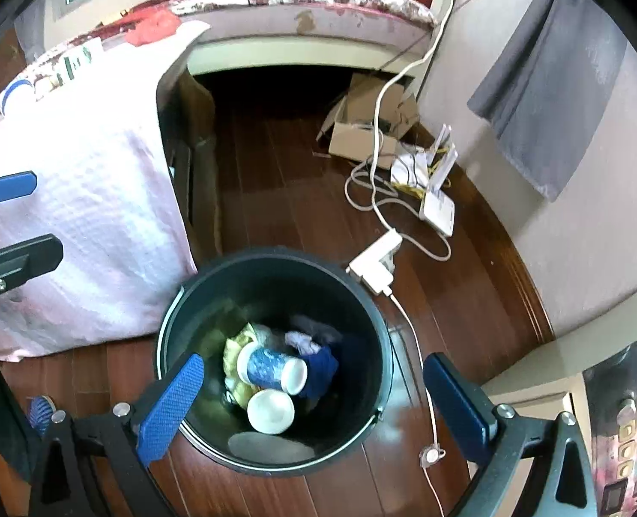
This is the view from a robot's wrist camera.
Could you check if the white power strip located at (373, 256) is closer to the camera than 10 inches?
no
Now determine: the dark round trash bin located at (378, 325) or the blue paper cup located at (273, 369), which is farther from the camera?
blue paper cup
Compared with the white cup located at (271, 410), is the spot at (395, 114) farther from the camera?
yes
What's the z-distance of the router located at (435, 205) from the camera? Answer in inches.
26.6
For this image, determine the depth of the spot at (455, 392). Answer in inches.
2.9
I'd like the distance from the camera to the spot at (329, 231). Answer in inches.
24.9
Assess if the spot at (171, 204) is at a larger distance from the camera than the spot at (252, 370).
no
